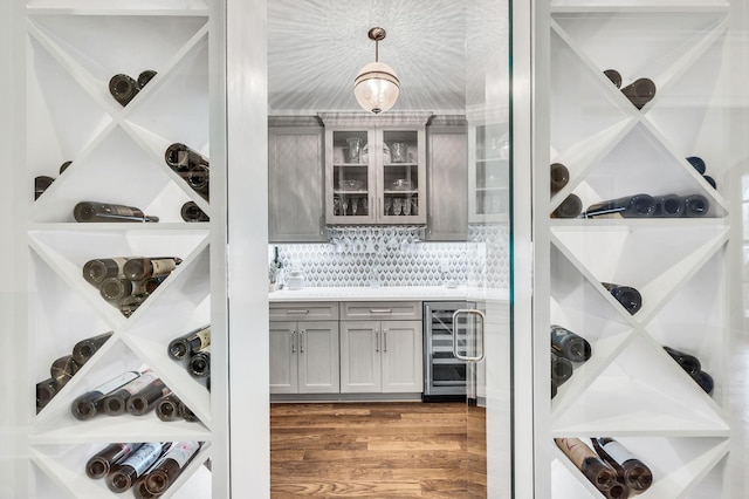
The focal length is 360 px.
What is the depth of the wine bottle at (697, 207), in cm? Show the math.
Edge pixels: (683, 205), (709, 205)
Physical size: about 4.2 cm
Size in the image = 709 - 683 = 26 px
Depth = focal length * physical size / size in the image = 360 * 4.2 / 26 = 58.2 cm
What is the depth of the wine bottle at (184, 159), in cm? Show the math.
Edge pixels: (171, 144), (207, 167)
Physical size: about 9.2 cm
Size in the image = sqrt((207 - 171)^2 + (167 - 144)^2) = 43 px
Depth = focal length * physical size / size in the image = 360 * 9.2 / 43 = 77.0 cm
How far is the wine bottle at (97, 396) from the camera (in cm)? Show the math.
Edge pixels: (71, 411), (139, 377)
Physical size: about 16.3 cm
Size in the image = sqrt((139 - 71)^2 + (411 - 377)^2) = 76 px
Depth = focal length * physical size / size in the image = 360 * 16.3 / 76 = 77.2 cm
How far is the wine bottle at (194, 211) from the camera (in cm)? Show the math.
Edge pixels: (181, 217), (209, 217)
Physical size: about 6.4 cm
Size in the image = 209 - 181 = 28 px
Depth = focal length * physical size / size in the image = 360 * 6.4 / 28 = 82.3 cm
